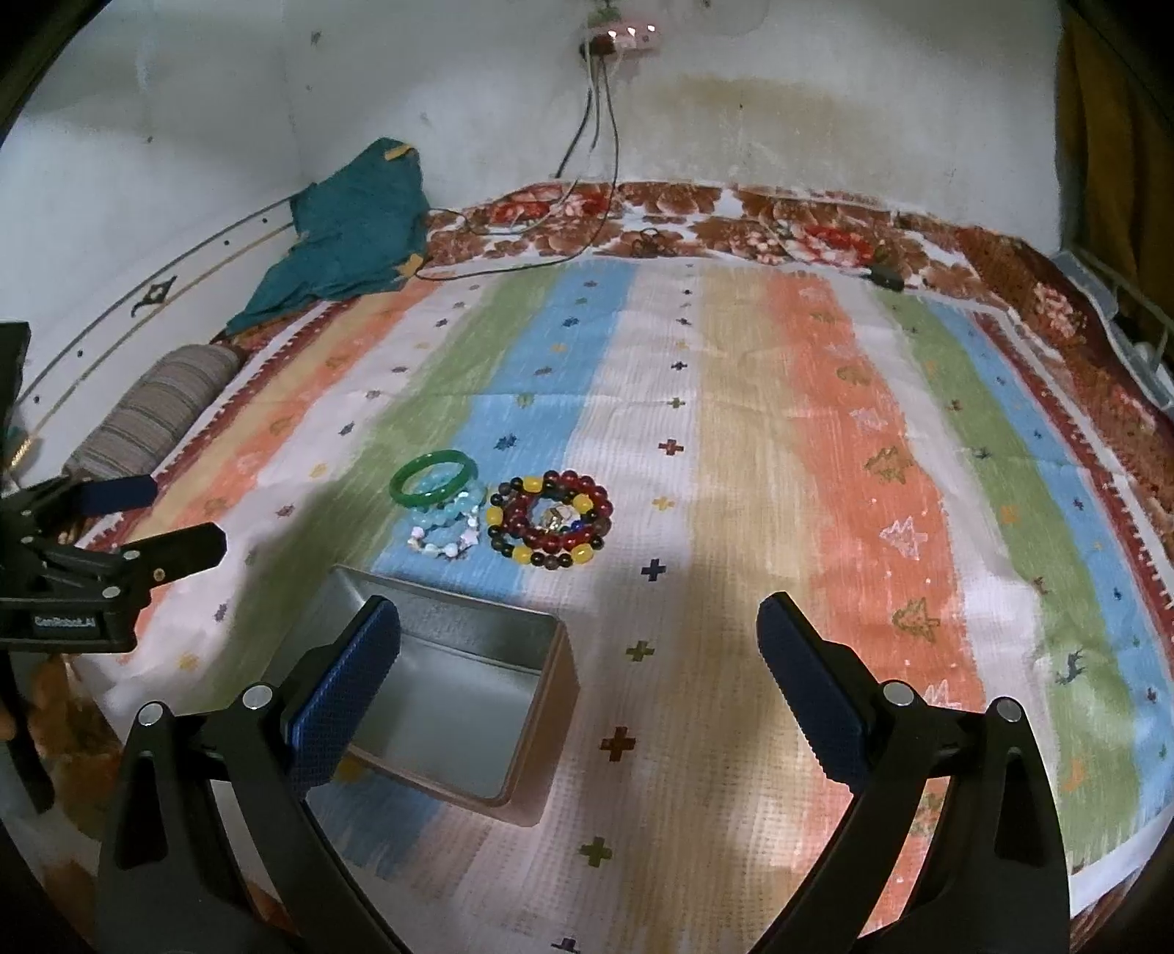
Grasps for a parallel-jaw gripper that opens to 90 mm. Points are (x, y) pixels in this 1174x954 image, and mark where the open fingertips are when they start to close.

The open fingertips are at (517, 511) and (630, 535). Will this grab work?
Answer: No

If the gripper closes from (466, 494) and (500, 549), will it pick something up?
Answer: No

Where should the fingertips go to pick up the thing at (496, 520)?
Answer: [[533, 470], [544, 531]]

